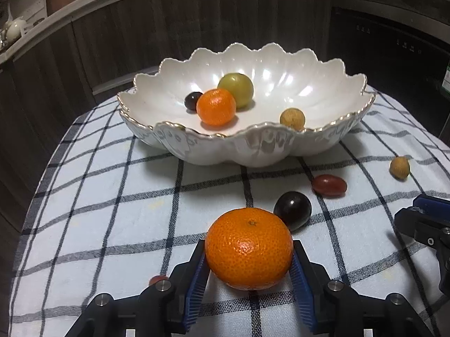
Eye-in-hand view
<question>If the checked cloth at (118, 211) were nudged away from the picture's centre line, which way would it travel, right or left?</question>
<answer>left</answer>
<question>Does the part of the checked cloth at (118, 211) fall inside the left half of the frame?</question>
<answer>yes</answer>
